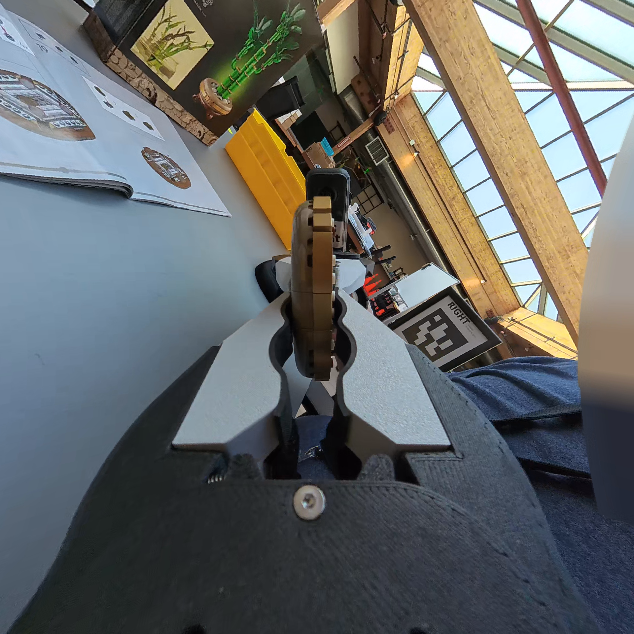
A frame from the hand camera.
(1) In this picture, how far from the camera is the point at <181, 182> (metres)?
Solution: 0.339 m from the camera.
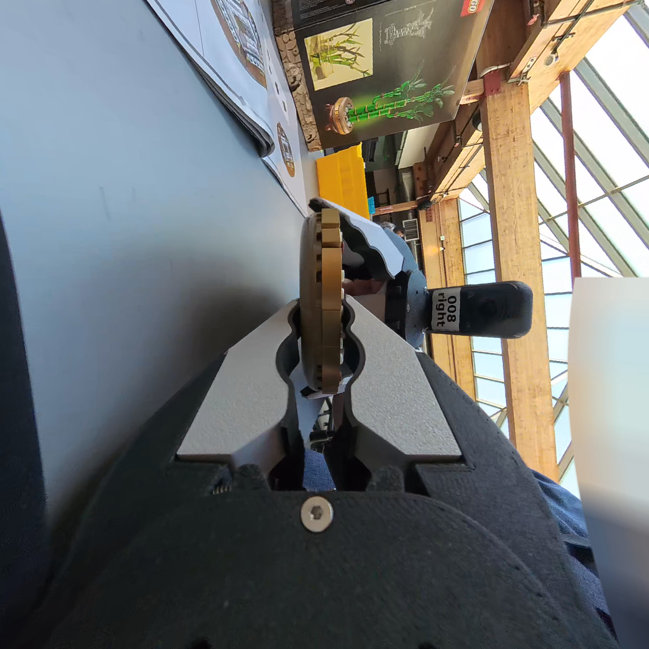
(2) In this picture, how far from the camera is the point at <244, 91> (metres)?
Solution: 0.181 m from the camera.
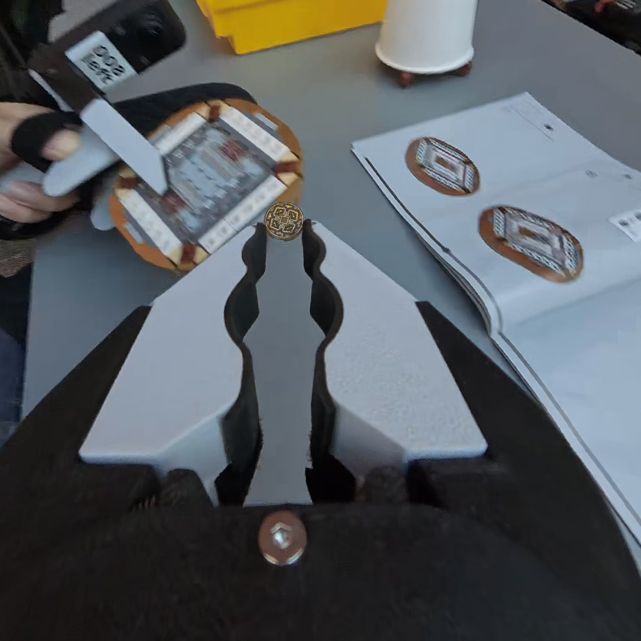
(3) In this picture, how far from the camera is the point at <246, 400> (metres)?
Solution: 0.075 m from the camera.
